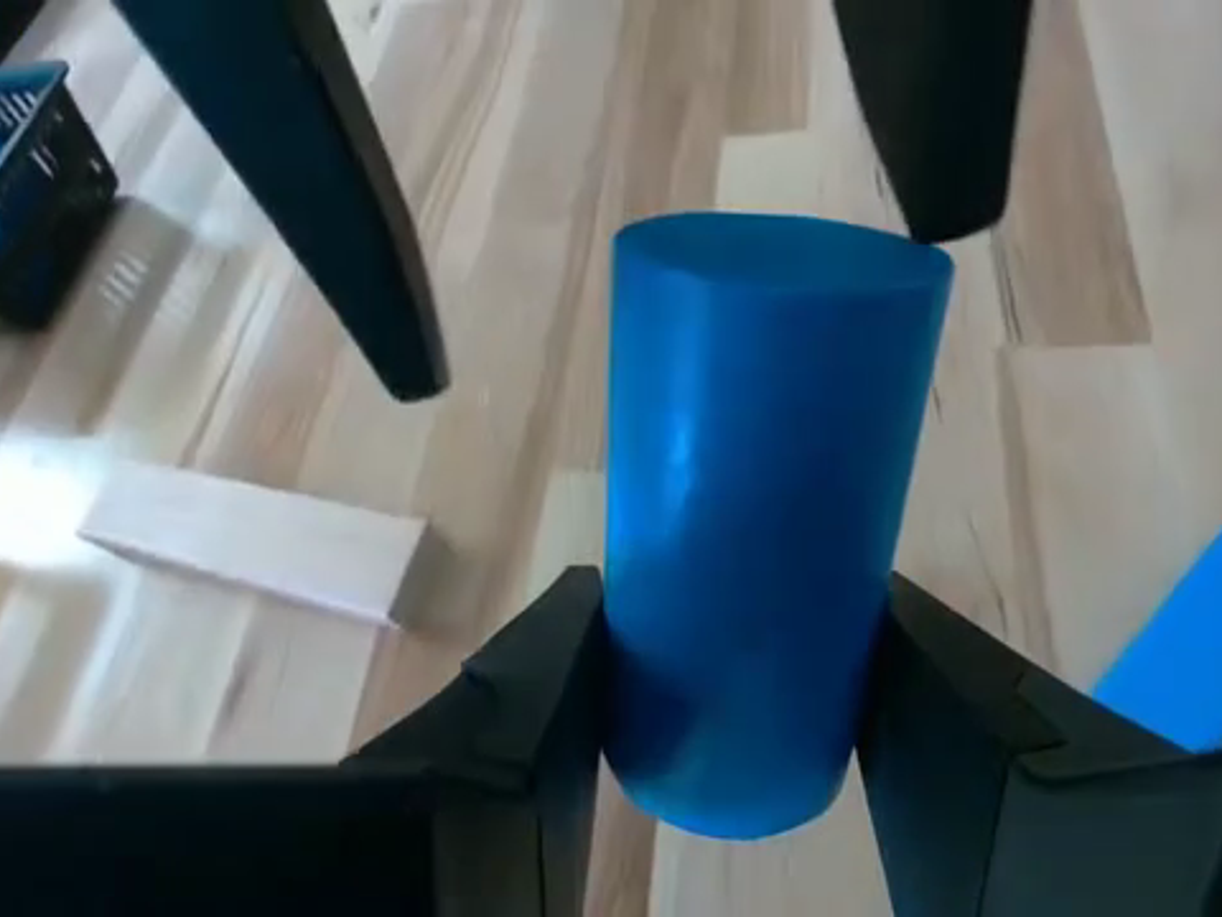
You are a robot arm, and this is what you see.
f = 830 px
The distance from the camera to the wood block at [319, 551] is 10 inches.
